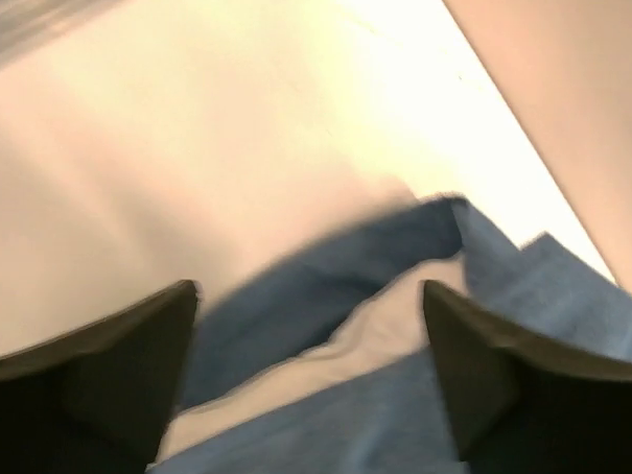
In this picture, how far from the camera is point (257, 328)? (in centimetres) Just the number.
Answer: 30.3
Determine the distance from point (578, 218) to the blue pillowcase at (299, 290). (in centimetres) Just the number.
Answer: 32.0
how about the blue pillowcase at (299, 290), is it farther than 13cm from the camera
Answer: Yes
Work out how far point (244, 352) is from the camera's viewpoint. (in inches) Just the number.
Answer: 11.8
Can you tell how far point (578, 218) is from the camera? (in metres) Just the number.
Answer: 0.432
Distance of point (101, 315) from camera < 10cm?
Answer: No
